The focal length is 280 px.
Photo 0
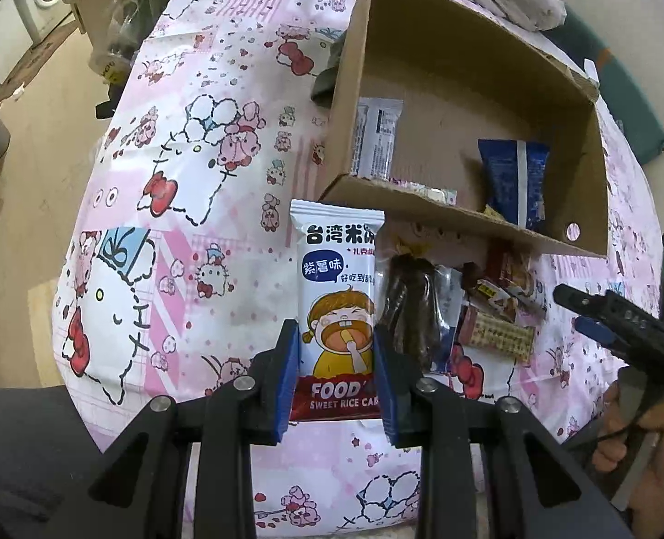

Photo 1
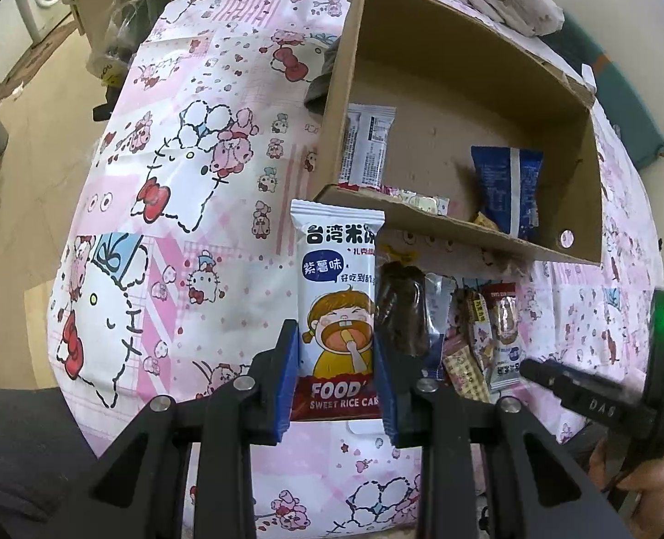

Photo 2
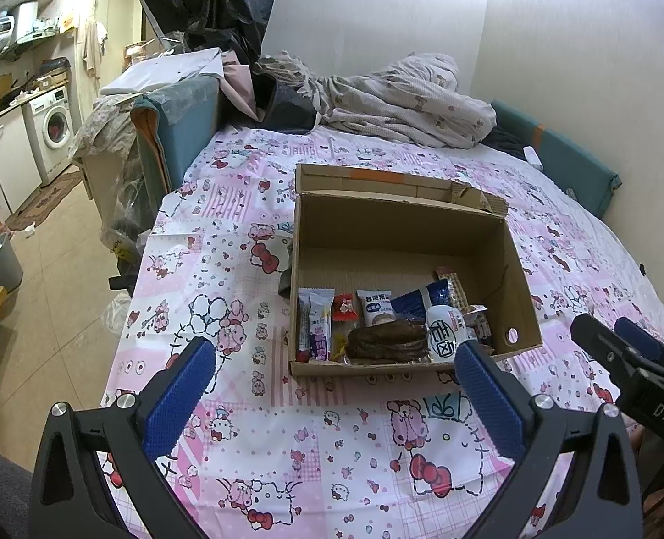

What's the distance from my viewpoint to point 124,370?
268 mm
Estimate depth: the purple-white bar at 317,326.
314 mm
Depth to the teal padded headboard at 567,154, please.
840 mm
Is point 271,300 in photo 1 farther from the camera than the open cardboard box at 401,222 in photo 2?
no
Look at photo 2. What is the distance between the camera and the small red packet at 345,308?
334 mm
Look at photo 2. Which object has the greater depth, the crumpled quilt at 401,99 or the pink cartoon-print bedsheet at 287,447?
the crumpled quilt
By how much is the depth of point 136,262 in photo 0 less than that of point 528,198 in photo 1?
41 mm
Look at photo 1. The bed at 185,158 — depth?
205 mm
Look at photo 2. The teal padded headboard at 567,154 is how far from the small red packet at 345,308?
1259 mm
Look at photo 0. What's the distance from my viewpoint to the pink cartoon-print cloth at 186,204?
192 mm
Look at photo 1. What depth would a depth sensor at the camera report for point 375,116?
220 mm
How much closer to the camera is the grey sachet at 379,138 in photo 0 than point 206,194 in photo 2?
295 mm
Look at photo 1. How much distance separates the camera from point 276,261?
206 mm
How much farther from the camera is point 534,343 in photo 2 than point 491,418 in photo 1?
200 mm
